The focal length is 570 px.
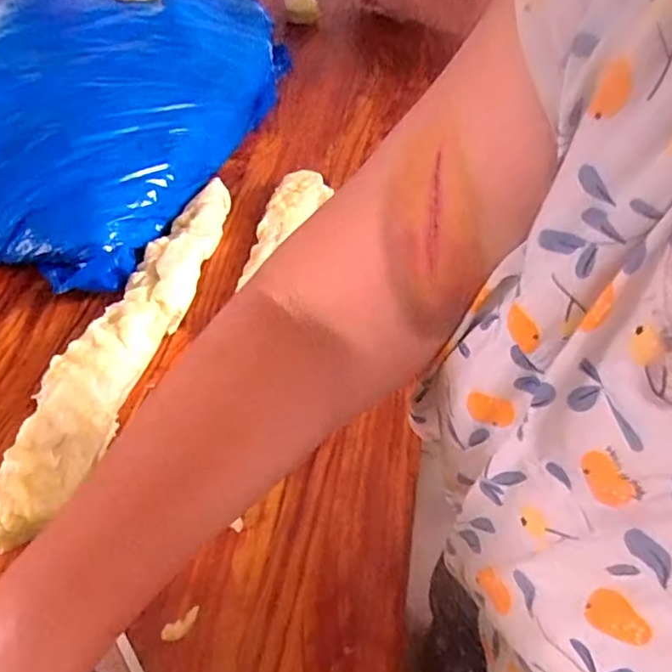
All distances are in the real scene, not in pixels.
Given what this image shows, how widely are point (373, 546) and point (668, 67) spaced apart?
17.33 inches

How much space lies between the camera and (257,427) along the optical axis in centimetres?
26.4

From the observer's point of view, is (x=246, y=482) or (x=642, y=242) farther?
(x=246, y=482)

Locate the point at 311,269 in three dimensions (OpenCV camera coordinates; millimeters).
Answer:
(-14, -32, 285)

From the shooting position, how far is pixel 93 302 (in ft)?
2.253

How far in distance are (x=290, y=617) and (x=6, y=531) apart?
272mm

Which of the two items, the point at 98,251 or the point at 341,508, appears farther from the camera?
the point at 98,251

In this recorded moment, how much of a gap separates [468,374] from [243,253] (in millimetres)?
552

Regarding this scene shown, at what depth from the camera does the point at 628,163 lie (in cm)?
21.4

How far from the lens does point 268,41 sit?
1103 mm

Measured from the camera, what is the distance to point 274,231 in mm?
746

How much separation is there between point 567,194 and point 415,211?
6.0 cm

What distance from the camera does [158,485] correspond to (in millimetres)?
244

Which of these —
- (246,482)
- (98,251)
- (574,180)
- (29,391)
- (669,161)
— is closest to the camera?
(669,161)

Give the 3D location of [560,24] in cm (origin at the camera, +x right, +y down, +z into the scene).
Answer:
(8.0, -11.4, 22.9)

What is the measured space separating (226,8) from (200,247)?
24.58 inches

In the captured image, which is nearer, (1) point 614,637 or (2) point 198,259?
(1) point 614,637

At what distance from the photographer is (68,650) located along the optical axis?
8.65 inches

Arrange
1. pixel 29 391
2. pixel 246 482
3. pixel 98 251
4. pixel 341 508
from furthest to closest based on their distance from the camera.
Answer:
pixel 98 251 → pixel 29 391 → pixel 341 508 → pixel 246 482

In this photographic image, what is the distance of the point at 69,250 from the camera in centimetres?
68.0

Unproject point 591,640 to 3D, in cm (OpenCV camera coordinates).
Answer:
(9.8, 11.9, 22.9)

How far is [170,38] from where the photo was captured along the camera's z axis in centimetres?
93.7

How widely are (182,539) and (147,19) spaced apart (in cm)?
98.3
